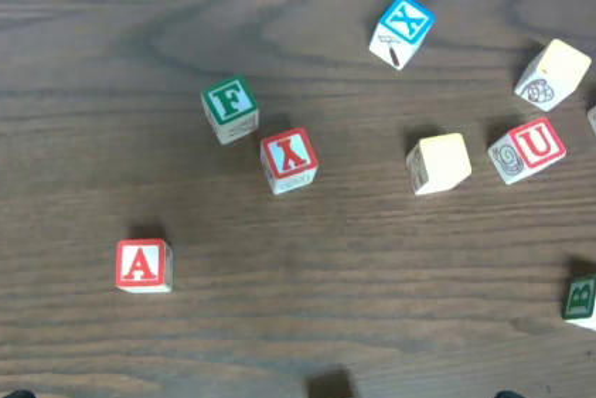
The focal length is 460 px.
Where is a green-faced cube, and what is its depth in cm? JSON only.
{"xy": [230, 101], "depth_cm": 30.8}
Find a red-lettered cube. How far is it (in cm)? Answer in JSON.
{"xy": [145, 276], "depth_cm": 28.6}
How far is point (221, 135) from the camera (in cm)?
32.1
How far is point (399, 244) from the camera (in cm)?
32.3
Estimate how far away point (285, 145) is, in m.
0.30
